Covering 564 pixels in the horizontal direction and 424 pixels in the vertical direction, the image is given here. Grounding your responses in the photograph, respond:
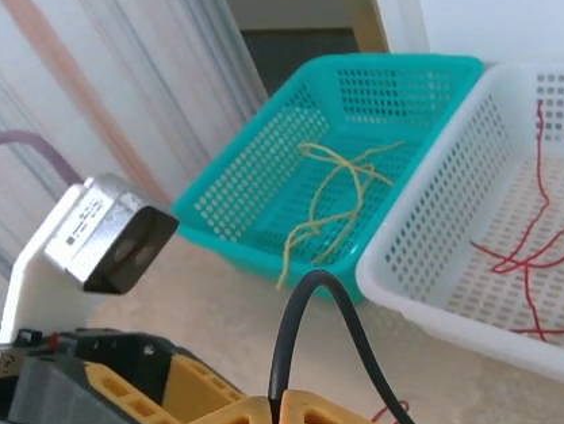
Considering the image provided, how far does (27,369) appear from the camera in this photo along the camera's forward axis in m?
0.159

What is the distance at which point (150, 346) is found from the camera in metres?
0.244

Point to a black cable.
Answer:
(284, 333)

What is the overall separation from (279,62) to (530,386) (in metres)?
2.658

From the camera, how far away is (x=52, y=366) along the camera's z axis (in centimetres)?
15.7

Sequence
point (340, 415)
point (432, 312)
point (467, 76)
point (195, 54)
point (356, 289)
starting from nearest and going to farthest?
point (340, 415), point (432, 312), point (356, 289), point (467, 76), point (195, 54)

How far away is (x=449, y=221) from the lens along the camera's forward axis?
54.7 cm

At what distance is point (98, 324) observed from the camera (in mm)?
703

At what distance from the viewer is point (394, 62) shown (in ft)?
2.286

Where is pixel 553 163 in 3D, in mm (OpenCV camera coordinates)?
(305, -54, 600)

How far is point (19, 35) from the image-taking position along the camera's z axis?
2.143ft

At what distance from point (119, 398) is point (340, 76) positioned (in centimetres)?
66.0

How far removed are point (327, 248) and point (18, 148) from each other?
414 mm

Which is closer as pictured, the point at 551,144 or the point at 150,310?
the point at 551,144

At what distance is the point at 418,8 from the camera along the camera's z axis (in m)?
0.728

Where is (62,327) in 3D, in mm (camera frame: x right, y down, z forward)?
(-94, 49, 224)

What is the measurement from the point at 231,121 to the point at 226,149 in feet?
0.859

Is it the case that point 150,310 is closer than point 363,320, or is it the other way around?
point 363,320
